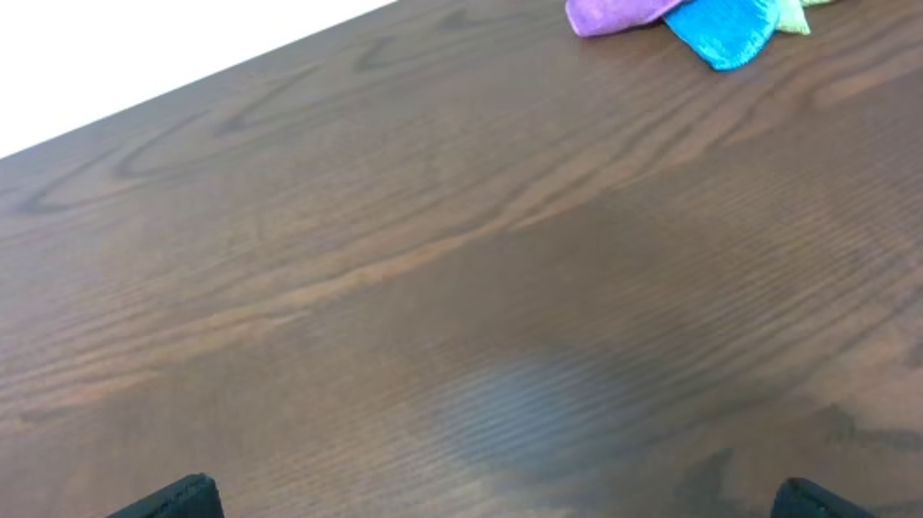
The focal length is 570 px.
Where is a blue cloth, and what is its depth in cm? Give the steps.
Location: (725, 27)
Opposite edges: (678, 35), (769, 35)
Size in pixels = 769 - 678 = 91 px
Physical size ≈ 6.5 cm
Distance = focal length * physical size / size in pixels = 570 * 6.5 / 91 = 40.7 cm
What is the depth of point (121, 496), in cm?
32.6
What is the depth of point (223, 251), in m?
0.425
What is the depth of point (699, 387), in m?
0.293
